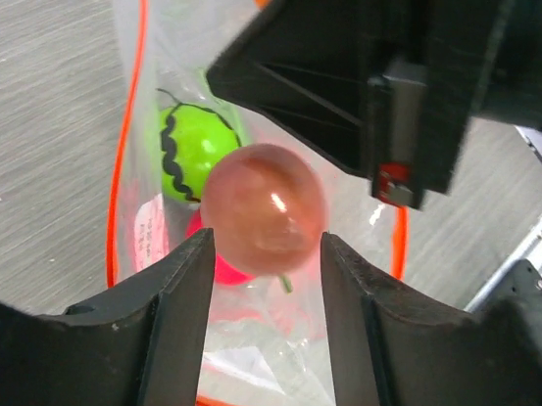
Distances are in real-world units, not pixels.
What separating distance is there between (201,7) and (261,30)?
1.222ft

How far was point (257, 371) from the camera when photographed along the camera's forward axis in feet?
1.211

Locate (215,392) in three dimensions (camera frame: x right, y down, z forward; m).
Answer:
(-0.051, 0.174, 0.354)

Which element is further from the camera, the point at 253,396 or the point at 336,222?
the point at 336,222

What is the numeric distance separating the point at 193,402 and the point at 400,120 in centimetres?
9.6

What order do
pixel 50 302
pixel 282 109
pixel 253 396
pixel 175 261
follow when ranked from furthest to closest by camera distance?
pixel 253 396, pixel 50 302, pixel 282 109, pixel 175 261

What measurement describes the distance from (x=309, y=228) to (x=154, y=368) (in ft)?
0.340

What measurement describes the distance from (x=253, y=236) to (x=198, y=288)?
52mm

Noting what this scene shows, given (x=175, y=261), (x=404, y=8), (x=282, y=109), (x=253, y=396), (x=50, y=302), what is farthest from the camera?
(x=253, y=396)

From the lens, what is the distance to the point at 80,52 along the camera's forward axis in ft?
1.256

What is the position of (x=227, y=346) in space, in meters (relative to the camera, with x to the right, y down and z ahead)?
(-0.041, 0.137, 0.366)

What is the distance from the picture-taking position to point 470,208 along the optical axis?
49.3 cm

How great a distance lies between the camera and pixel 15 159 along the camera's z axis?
0.344 metres

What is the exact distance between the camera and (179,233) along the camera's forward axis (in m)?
0.369

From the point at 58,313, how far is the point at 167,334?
0.302 meters

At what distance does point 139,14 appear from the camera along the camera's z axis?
411 mm

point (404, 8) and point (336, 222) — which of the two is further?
point (336, 222)

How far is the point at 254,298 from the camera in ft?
1.257

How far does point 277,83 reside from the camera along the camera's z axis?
0.135 meters

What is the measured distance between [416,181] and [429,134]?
0.77 inches

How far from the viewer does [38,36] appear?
1.224 ft

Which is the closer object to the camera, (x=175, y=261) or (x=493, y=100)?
(x=493, y=100)

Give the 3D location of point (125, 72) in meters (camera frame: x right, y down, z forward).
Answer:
(-0.150, -0.135, 0.393)
